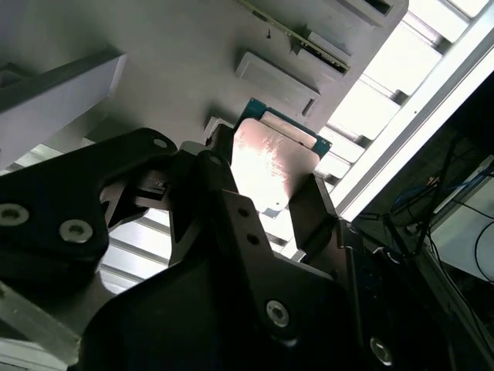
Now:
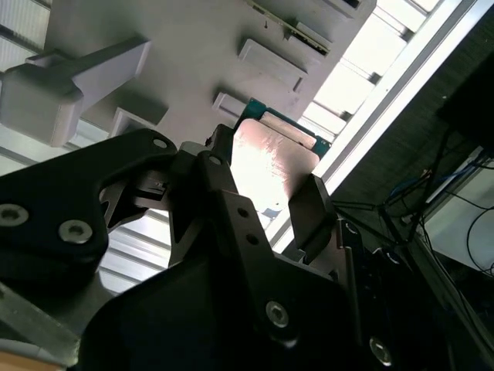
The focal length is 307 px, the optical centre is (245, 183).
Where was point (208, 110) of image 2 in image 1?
[199, 136]
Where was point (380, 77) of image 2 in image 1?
[407, 97]
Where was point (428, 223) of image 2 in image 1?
[434, 233]
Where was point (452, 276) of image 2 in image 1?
[458, 285]
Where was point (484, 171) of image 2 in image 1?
[492, 179]
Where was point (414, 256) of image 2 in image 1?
[422, 270]
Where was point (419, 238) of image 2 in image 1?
[425, 248]
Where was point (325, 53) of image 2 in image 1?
[344, 71]
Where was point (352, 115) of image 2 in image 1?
[371, 141]
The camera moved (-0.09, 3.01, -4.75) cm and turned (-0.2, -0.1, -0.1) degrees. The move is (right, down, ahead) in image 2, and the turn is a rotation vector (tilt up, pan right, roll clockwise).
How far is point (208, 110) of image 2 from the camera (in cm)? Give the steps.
Match in image 1: (199, 136)
Lens distortion: small
With the camera's turn undone = (199, 136) rotated by (0.2, 0.1, 0.1) degrees = (200, 135)
Parallax in y = 135 - 110 = 25 px
Pixels from centre = 135 - 183 = -48 px
Depth = (focal length * move down - pixels from centre * move ahead) / parallax = (307 * 3.01 - (-48) * (-4.75)) / 25 = (924.07 - 228) / 25 = 696.07 / 25 = 27.8 cm
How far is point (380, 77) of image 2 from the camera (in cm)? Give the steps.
Match in image 1: (407, 97)
Lens distortion: small
With the camera's turn undone = (407, 97) rotated by (0.2, 0.1, 0.1) degrees = (408, 96)
Parallax in x = 408 - 380 = 28 px
Pixels from centre = 408 - 245 = 163 px
Depth = (focal length * move right - pixels from centre * move ahead) / parallax = (307 * (-0.09) - 163 * (-4.75)) / 28 = (-27.63 - (-774.25)) / 28 = 746.62 / 28 = 26.7 cm
